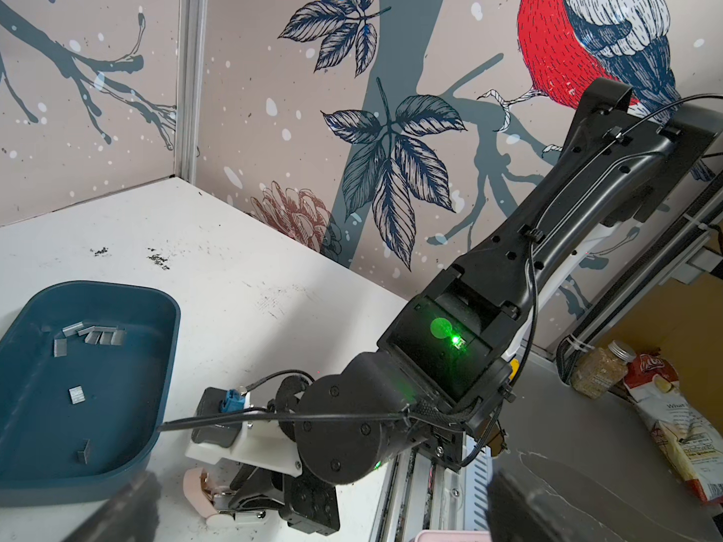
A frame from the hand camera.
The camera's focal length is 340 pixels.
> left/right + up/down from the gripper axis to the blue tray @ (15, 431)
30.8 cm to the left, 18.5 cm down
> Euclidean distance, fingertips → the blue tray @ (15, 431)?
40.6 cm
